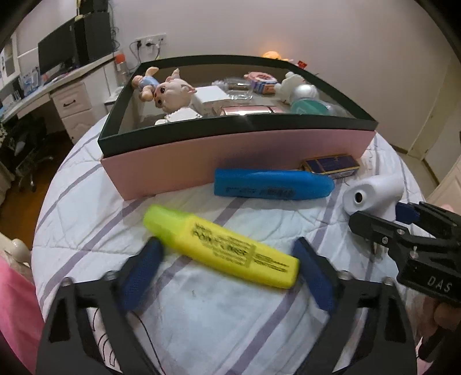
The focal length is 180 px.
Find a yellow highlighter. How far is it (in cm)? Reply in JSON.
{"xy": [222, 248], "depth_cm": 9.8}
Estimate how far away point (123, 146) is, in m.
0.094
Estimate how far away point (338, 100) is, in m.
0.195
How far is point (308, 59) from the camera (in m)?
1.008
